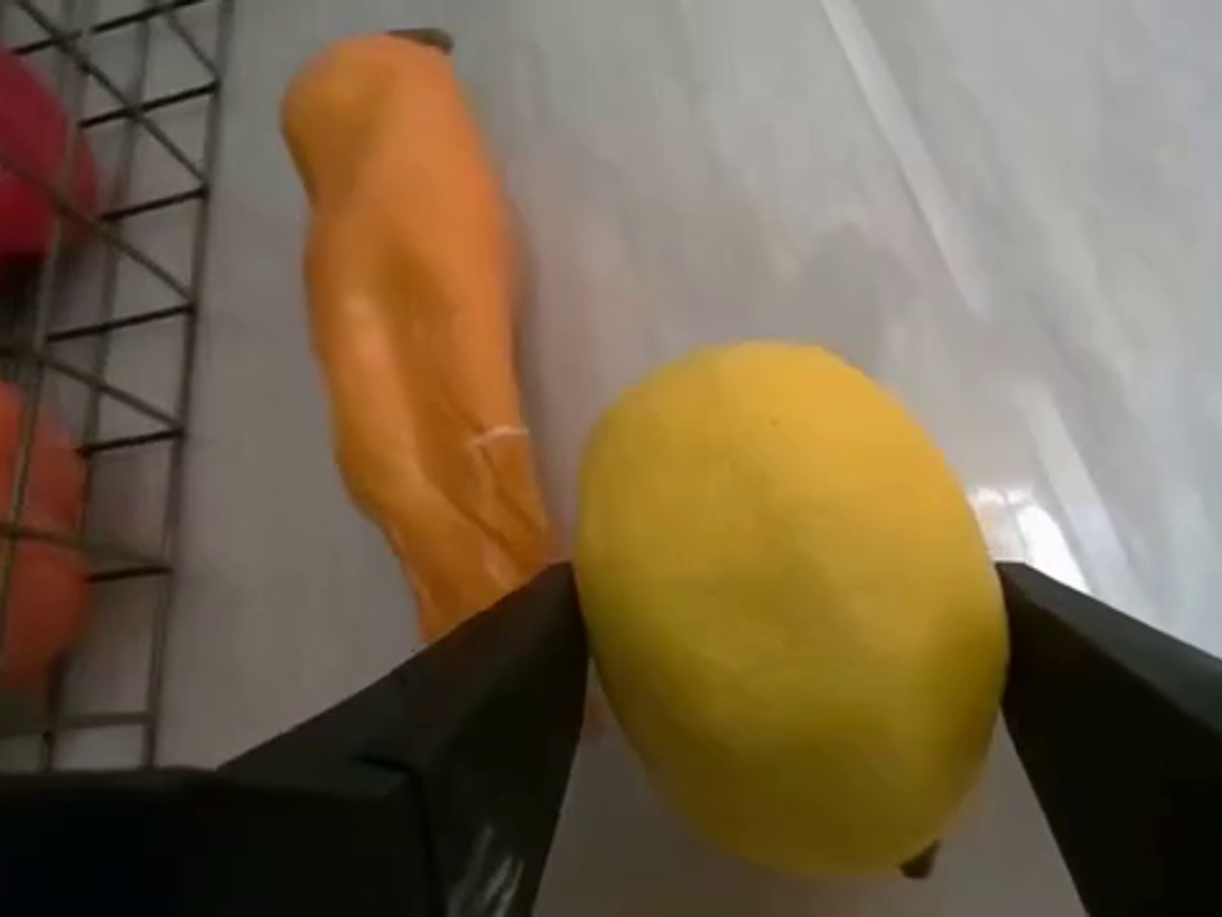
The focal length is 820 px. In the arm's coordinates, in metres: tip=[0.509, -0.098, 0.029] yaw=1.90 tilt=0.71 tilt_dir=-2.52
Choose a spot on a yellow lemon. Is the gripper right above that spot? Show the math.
Yellow lemon: pixel (793, 599)
Where the gripper would land: (788, 601)
Error right in the picture ~ 0.004 m
Error up in the picture ~ -0.004 m
Picture right, in the arm's axes = (cos(yaw), sin(yaw)) = (cos(1.90), sin(1.90)) = (-0.323, 0.946)
Picture up, in the arm's axes = (-sin(yaw), cos(yaw)) = (-0.946, -0.323)
Move = error right * picture right + error up * picture up = 0.004 * (-0.323, 0.946) + (-0.004) * (-0.946, -0.323) = (0.002, 0.005) m
New position = tip + move = (0.509, -0.098) + (0.002, 0.005) = (0.511, -0.093) m
Length of the move = sqrt(0.002**2 + 0.005**2) = 0.005 m
Lined up (within 0.02 m)? 0.005 < 0.02, so yes
